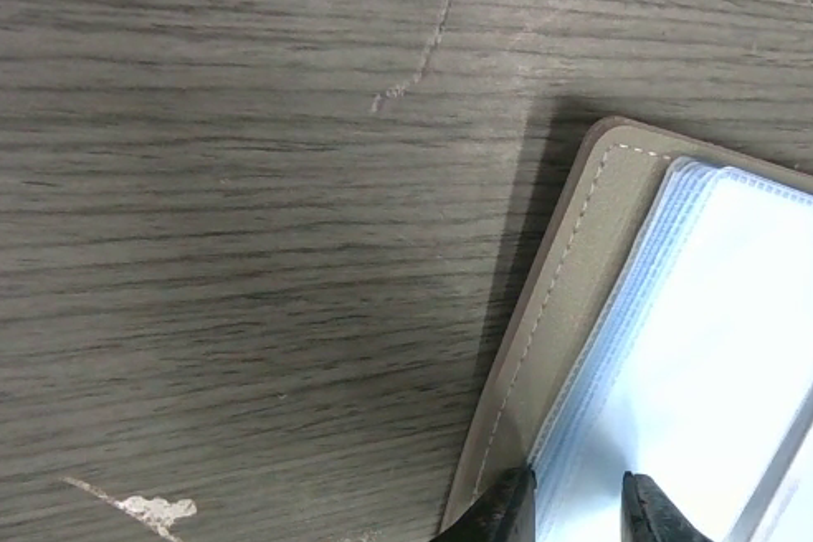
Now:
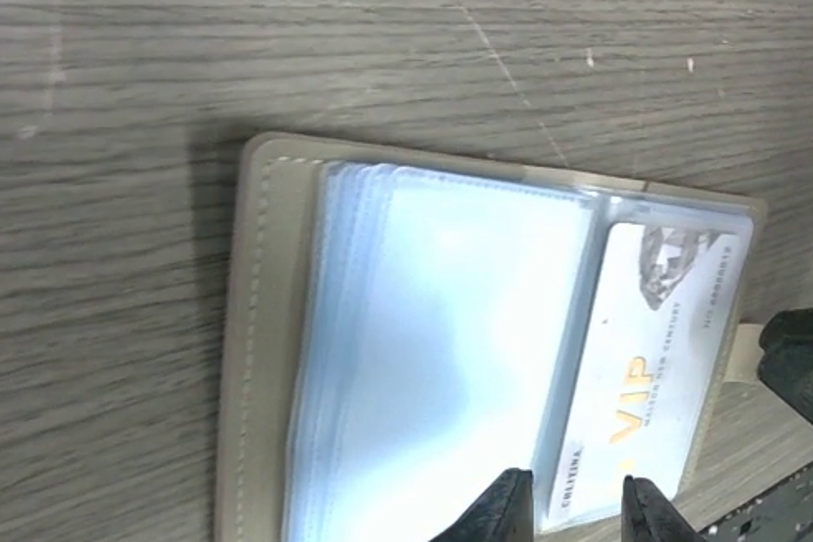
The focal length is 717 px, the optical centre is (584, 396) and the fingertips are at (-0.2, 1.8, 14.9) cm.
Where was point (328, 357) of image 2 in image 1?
[604, 354]
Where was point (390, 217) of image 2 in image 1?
[700, 219]
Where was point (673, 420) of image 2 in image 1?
out of view
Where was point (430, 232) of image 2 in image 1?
[731, 240]
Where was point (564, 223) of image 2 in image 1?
out of view
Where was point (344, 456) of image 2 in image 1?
[589, 454]
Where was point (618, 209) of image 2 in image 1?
out of view
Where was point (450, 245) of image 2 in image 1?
[748, 258]
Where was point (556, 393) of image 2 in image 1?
[793, 427]
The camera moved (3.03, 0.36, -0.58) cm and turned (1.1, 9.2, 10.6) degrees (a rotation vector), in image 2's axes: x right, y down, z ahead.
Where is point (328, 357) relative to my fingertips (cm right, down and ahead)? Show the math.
Same point in image 1: (604, 354)
Lens distortion: small
Without the rotation = (604, 354) rotated by (-1.1, -9.2, -10.6) degrees = (482, 375)
Disparity in x = 482 - 328 = 154 px
Pixels from centre = 482 - 584 = -102 px
Depth = (focal length * move right - pixels from centre * move ahead) / disparity = (717 * 3.03 - (-102) * (-0.58)) / 154 = (2172.51 - 59.16) / 154 = 2113.35 / 154 = 13.7 cm
Right of the camera = (x - centre x) * depth / focal length = (328 - 584) * 13.7 / 717 = -4.9 cm
Down from the camera = (y - centre y) * depth / focal length = (357 - 396) * 13.7 / 717 = -0.7 cm
From the fingertips = (right, down, depth) - fingertips = (-4.9, -0.7, 13.7) - (-0.2, 1.8, 14.9) = (-4.7, -2.5, -1.2) cm
If I closed now, would that point be between the fingertips? no
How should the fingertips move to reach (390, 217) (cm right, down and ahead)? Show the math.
Same point in image 1: (700, 219)
Lens distortion: small
Without the rotation = (700, 219) rotated by (-1.1, -9.2, -10.6) degrees = (552, 228)
Disparity in x = 552 - 390 = 162 px
Pixels from centre = 552 - 584 = -32 px
Depth = (focal length * move right - pixels from centre * move ahead) / disparity = (717 * 3.03 - (-32) * (-0.58)) / 162 = (2172.51 - 18.56) / 162 = 2153.95 / 162 = 13.3 cm
Right of the camera = (x - centre x) * depth / focal length = (390 - 584) * 13.3 / 717 = -3.6 cm
Down from the camera = (y - centre y) * depth / focal length = (217 - 396) * 13.3 / 717 = -3.3 cm
From the fingertips = (right, down, depth) - fingertips = (-3.6, -3.3, 13.3) - (-0.2, 1.8, 14.9) = (-3.4, -5.1, -1.6) cm
If I closed now, would that point be between the fingertips? no
